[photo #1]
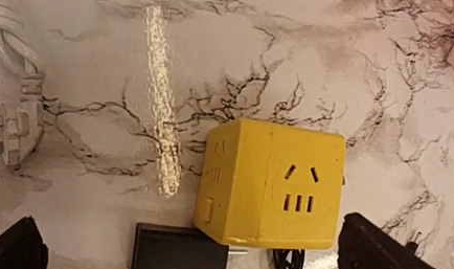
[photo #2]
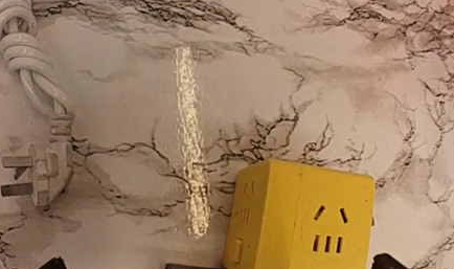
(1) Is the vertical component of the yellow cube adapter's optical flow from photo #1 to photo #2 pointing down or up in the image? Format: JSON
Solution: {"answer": "down"}
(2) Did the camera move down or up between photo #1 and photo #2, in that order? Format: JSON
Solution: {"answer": "up"}
